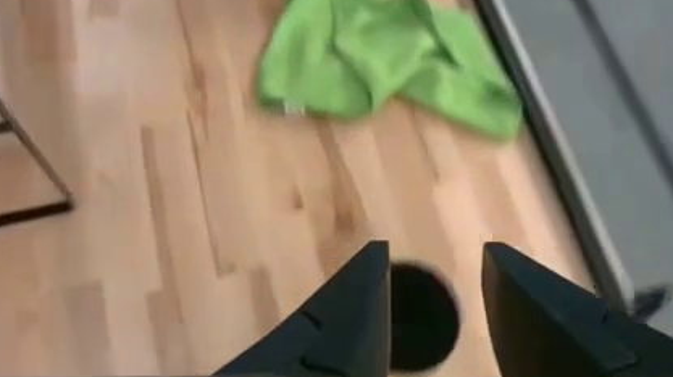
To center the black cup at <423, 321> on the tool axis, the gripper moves 0.7 cm to the right and 18.8 cm down.
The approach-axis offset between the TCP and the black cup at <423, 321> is 23.8 cm.
